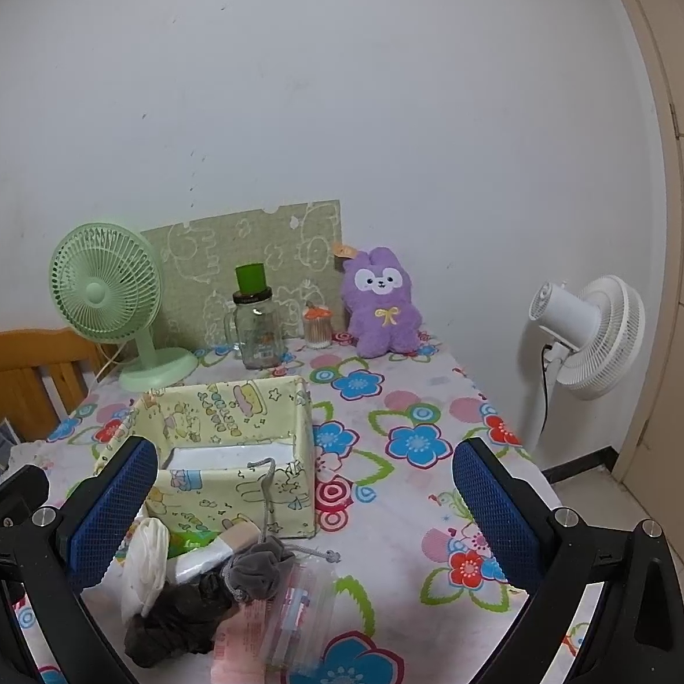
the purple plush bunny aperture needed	12 cm
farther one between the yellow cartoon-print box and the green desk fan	the green desk fan
